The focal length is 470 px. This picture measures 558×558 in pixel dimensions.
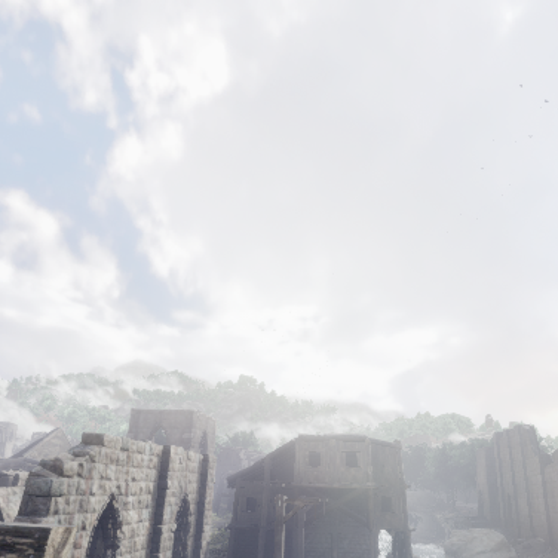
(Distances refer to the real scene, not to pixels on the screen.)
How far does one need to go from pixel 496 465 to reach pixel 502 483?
8.39ft

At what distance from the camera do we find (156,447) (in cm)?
1839

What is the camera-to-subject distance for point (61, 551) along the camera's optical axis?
97.2 inches

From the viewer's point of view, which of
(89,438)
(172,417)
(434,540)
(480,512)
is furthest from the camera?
(480,512)

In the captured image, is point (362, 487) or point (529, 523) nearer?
point (362, 487)

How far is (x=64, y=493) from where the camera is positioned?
1262 centimetres

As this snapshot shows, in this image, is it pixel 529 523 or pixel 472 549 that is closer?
pixel 472 549

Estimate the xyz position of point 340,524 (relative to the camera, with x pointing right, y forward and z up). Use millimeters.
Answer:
(4049, 28894, -16321)

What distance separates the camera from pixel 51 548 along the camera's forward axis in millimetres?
2409

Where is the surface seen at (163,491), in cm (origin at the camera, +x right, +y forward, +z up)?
(-450, 1815, -866)

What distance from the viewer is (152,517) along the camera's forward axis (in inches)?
693

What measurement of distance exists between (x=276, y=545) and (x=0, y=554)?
49.5ft

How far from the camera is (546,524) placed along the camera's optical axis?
143ft

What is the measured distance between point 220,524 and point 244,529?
21.2 metres

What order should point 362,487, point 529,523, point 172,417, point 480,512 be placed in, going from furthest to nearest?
point 480,512
point 529,523
point 172,417
point 362,487

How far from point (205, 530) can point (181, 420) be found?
19492mm

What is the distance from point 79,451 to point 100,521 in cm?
328

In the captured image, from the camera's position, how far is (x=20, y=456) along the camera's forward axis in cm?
4436

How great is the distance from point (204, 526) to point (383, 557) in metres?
32.8

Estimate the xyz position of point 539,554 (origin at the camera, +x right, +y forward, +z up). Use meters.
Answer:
(26.08, 42.85, -27.98)

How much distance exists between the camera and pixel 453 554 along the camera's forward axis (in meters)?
43.6

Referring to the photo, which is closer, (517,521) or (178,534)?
(178,534)

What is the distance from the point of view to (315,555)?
28.2m
